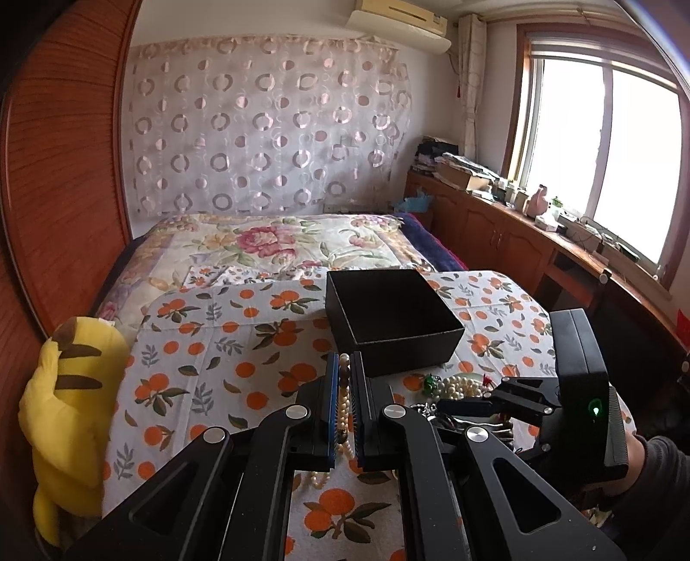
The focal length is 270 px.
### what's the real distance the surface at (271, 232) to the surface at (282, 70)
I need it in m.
approximately 1.359 m

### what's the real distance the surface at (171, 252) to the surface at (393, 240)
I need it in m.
approximately 1.027 m

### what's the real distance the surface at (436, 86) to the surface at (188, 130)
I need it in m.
approximately 2.093 m

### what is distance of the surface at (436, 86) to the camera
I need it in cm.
approximately 172.2 cm

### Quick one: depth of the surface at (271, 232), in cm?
approximately 119.7 cm

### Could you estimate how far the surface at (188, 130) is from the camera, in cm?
approximately 142.2 cm

